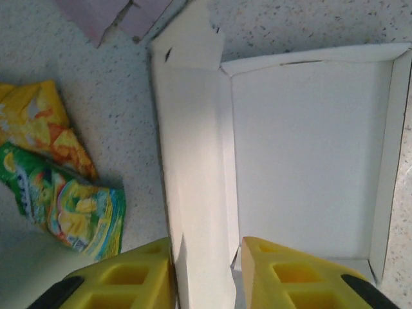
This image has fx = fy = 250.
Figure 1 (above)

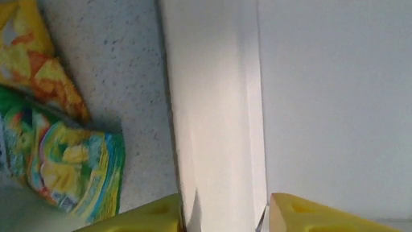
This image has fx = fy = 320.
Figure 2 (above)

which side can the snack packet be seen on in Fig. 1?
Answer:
left
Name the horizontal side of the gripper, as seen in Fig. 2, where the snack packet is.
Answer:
left
